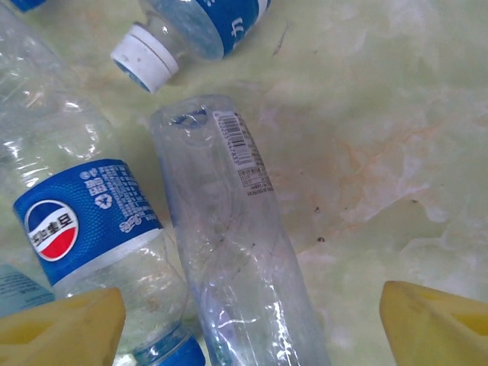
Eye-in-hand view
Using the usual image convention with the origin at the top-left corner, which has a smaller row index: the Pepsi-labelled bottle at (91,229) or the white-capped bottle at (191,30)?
the white-capped bottle
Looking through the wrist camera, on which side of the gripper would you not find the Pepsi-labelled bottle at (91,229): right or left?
right
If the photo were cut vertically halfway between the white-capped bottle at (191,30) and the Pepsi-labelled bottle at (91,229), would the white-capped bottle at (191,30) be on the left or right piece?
right
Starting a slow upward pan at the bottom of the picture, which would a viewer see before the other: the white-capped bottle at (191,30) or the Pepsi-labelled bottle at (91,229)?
the Pepsi-labelled bottle
